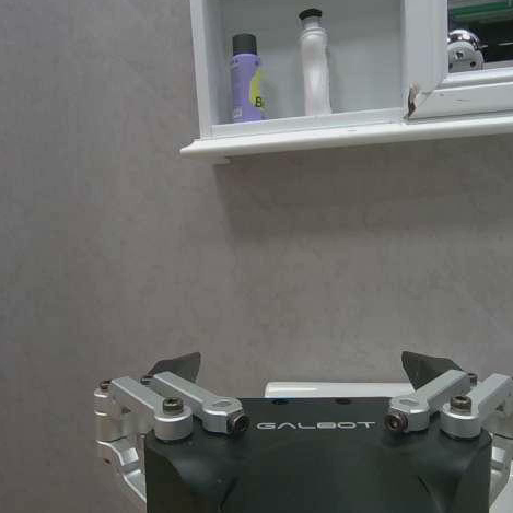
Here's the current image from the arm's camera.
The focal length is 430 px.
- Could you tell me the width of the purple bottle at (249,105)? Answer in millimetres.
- The width of the purple bottle at (249,105) is 40 mm.
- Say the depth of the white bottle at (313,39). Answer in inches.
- From the viewpoint of this photo, the white bottle at (313,39) is 23.0 in away.
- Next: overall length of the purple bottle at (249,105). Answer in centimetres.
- The longest measurement of the purple bottle at (249,105) is around 11.8 cm.
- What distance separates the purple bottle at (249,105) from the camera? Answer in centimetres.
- From the viewpoint of this photo, the purple bottle at (249,105) is 59.5 cm away.
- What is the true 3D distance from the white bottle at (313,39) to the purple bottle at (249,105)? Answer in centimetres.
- Going straight from the white bottle at (313,39) to the purple bottle at (249,105) covers 12.4 cm.
